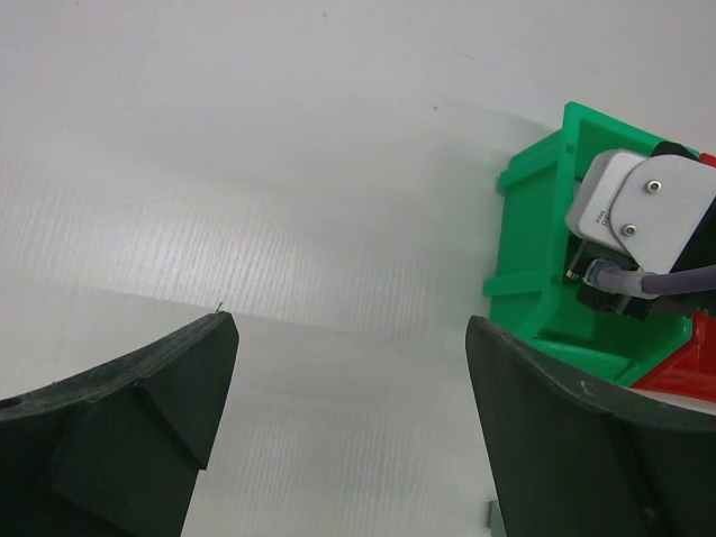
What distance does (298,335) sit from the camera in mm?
297

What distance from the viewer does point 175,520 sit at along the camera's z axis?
0.104 m

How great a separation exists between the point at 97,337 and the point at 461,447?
25.6 cm

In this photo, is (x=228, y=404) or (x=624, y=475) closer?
(x=624, y=475)

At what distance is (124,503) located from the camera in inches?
3.24

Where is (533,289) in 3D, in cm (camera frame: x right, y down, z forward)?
(11.1, 1.3, 27.8)

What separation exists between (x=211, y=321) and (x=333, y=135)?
0.737ft

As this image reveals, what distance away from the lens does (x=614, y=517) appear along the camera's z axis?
6.3cm

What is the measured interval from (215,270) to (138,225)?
55 millimetres

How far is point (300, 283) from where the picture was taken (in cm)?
30.2

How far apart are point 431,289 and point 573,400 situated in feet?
0.831

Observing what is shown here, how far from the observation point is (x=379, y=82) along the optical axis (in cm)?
34.0

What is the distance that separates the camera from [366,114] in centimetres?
33.3

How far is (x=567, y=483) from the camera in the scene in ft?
0.238

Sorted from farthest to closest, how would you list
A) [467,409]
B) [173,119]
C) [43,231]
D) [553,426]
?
1. [467,409]
2. [173,119]
3. [43,231]
4. [553,426]

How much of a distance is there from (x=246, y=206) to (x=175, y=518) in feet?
0.730

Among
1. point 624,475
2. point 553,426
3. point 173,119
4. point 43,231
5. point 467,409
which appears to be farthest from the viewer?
point 467,409

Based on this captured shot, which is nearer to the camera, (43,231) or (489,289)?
(43,231)

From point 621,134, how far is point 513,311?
0.143 meters

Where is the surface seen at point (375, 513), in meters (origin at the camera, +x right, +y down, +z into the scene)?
(0.012, 0.167, 0.295)

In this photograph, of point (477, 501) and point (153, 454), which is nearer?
point (153, 454)

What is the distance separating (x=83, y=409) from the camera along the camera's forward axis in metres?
0.070

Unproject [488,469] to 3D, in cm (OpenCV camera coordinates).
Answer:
(9.7, 14.9, 32.2)
